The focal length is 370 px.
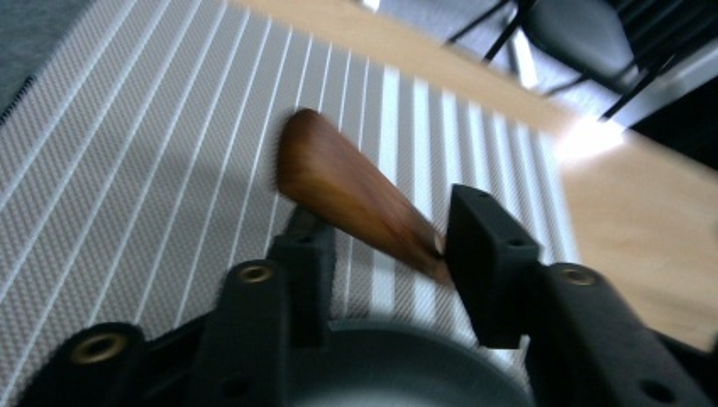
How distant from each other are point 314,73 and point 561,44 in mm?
846

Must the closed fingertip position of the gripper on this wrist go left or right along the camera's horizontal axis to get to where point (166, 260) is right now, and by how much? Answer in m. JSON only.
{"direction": "left", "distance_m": 0.082}

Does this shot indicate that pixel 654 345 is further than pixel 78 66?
No

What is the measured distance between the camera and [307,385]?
0.392ft

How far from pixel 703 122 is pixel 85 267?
1.632m

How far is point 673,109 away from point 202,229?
1591mm

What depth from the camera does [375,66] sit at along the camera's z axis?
0.237m

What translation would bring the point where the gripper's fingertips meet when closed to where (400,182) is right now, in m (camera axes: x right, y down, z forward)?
(0.013, -0.018, 0.090)

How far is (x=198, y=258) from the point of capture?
0.464 feet

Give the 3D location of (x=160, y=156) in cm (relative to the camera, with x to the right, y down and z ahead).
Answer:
(-8.2, -1.9, 15.2)

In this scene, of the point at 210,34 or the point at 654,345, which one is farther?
the point at 210,34

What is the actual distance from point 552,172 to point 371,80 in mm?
153

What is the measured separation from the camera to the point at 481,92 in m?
0.278

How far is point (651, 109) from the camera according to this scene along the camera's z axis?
1.976 meters

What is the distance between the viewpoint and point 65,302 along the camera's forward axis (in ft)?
0.389

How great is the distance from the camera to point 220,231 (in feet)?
0.490

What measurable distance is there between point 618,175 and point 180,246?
1.136 feet

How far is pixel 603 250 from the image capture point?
0.258 m

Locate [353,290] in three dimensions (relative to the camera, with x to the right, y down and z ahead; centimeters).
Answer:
(-0.2, 3.9, 16.3)

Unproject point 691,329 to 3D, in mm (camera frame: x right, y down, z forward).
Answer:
(241, 92, 263)

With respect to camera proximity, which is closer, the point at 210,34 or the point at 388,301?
the point at 388,301

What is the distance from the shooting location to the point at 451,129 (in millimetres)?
242

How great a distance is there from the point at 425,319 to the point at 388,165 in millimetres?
83

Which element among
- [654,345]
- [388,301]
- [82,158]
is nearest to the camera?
[654,345]

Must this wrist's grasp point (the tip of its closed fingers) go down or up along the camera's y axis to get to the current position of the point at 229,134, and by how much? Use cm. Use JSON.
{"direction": "up", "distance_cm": 3.8}

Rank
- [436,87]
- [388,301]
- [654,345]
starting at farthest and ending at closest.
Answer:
[436,87] → [388,301] → [654,345]

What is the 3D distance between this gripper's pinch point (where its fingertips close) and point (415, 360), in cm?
6.2
